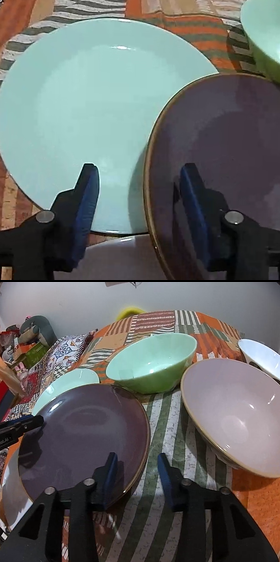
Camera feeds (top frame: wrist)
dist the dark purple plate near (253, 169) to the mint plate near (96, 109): 4.7 in.
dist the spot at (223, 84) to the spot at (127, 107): 2.9 in.
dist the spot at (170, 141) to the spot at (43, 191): 3.2 in.
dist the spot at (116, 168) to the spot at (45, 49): 4.6 in.
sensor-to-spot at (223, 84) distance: 6.5 in.
